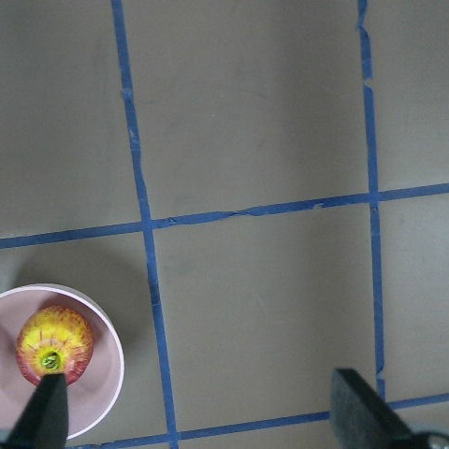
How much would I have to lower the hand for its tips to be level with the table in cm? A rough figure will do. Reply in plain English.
The fingertips are 28 cm off the table.

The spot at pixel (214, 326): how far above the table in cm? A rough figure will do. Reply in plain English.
Relative to the table, the height of the spot at pixel (214, 326) is 0 cm.

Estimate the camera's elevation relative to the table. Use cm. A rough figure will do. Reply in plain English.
The camera is 43 cm above the table.

